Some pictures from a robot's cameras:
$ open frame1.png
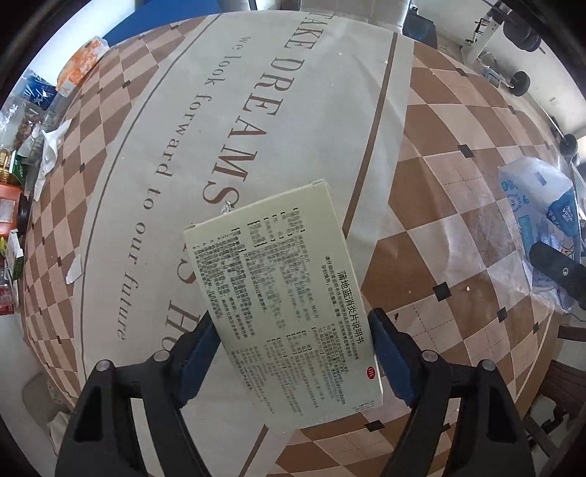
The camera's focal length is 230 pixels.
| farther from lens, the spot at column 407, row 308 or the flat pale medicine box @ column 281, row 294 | spot at column 407, row 308 |
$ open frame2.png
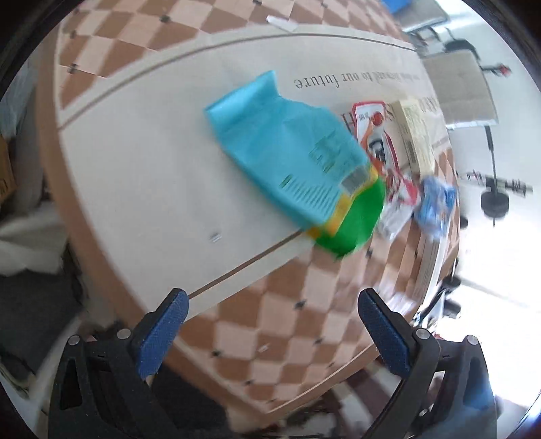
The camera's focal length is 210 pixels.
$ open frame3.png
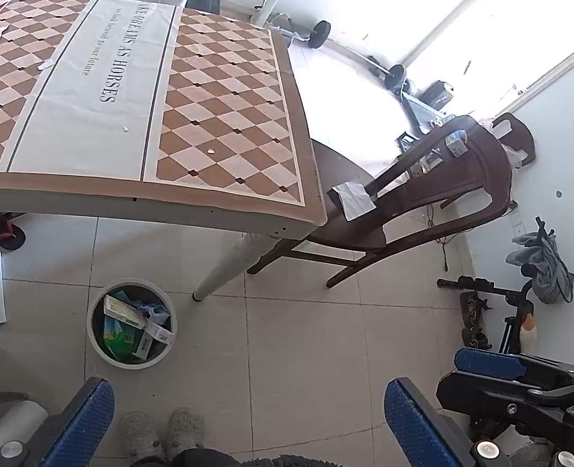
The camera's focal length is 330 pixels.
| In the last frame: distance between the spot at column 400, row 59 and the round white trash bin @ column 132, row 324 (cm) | 333.4 |
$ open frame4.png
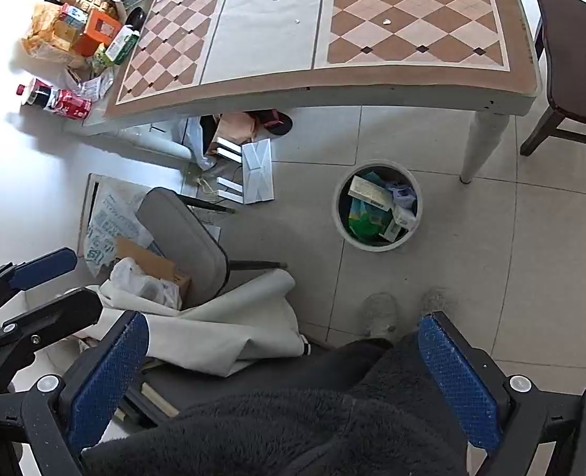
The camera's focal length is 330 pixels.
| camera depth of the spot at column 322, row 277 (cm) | 122.4 |
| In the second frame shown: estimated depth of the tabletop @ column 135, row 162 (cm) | 16.6 |
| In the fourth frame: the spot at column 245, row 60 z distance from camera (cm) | 51.7 |
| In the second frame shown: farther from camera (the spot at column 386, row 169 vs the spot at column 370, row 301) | spot at column 386, row 169 |
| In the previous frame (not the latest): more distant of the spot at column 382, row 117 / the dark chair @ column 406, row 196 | spot at column 382, row 117 |
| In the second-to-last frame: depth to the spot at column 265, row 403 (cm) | 115.0 |
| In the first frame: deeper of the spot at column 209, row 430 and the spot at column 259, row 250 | spot at column 209, row 430 |
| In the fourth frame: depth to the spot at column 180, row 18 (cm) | 62.8 |
